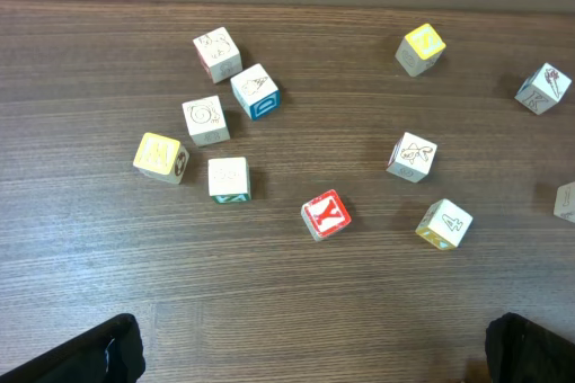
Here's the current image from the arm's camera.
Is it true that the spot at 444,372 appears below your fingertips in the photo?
Yes.
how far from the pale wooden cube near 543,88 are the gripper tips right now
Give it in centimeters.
~34.9 centimetres.
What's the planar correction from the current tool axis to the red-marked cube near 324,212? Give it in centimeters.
Right 0.3 centimetres and down 6.2 centimetres.
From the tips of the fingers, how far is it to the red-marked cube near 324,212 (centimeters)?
~19.8 centimetres.
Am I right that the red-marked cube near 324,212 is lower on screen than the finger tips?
No.
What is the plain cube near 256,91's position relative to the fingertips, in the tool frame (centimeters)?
Left 5.4 centimetres, up 2.1 centimetres and forward 24.8 centimetres.
